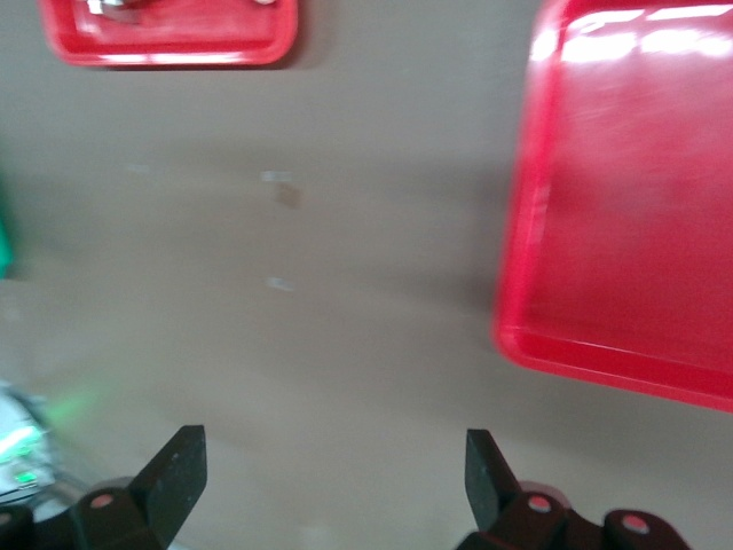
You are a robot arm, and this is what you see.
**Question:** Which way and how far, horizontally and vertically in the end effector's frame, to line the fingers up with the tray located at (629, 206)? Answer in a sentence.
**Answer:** Move the gripper 23.5cm right and 9.4cm up.

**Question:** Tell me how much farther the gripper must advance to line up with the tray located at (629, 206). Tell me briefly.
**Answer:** 22.3cm.

